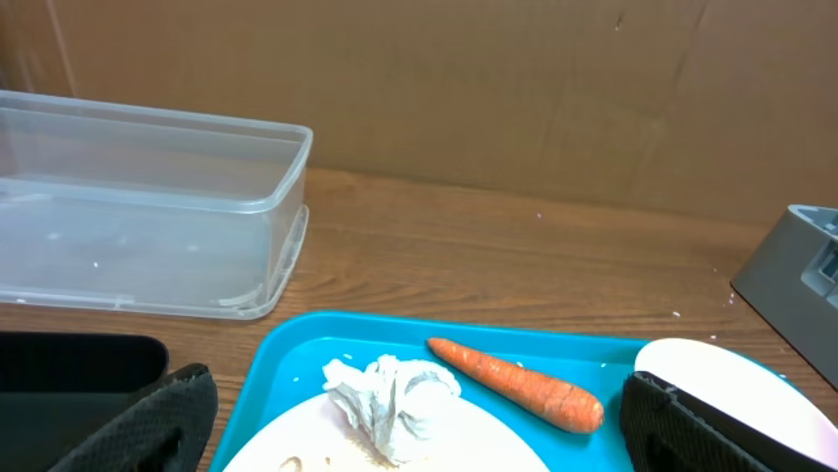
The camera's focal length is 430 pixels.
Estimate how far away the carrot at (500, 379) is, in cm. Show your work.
Actual span ≈ 12.0 cm
Opposite edges: (434, 353), (602, 420)
Span in pixels = √((602 - 434)² + (420 - 353)²) = 181 px
Distance = focal length · actual span / span in pixels = 430 · 12.0 / 181 = 28.5 cm
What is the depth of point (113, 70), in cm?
54.2
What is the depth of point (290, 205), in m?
0.339
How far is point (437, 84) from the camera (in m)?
0.553
